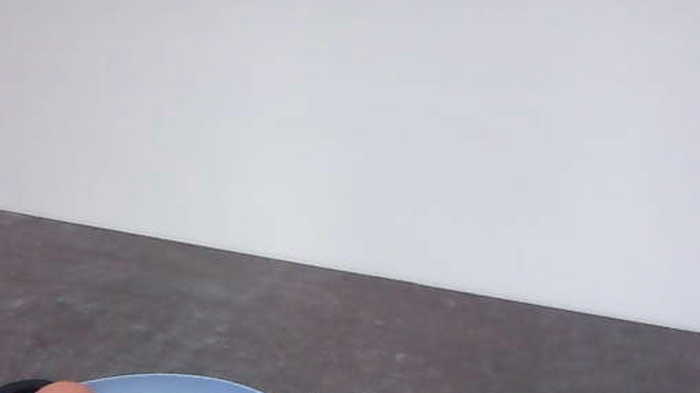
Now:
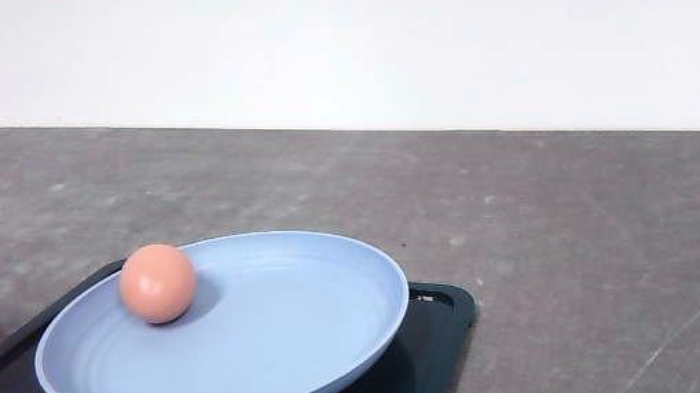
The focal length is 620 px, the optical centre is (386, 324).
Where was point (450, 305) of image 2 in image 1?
out of view
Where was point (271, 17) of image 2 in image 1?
[216, 147]
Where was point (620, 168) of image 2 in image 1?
[519, 341]
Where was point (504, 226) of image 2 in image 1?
[411, 388]
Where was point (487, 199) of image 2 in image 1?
[398, 357]
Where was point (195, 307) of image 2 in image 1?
out of view
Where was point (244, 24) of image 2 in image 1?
[188, 147]
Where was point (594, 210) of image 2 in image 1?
[493, 384]
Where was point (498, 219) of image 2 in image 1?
[407, 380]
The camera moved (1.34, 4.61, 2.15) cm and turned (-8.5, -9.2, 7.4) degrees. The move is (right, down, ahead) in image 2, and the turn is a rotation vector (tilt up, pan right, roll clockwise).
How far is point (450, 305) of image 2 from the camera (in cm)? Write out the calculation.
Same point in image 1: out of view, so can't triangulate
Depth ≈ 38.3 cm
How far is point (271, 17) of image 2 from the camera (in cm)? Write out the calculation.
Same point in image 1: (216, 147)
Lens distortion: small
With the camera's turn undone = (216, 147) rotated by (8.5, 9.2, -7.4) degrees = (286, 68)
Parallax in y = 68 − 17 = 51 px
Pixels from centre = 68 − 324 = -256 px
Depth = (focal length × move down − pixels from centre × move ahead) ÷ parallax = (620 × 4.61 − (-256) × 2.15) ÷ 51 = (2858.2 − (-550.4)) ÷ 51 = 3408.6 ÷ 51 = 66.8 cm
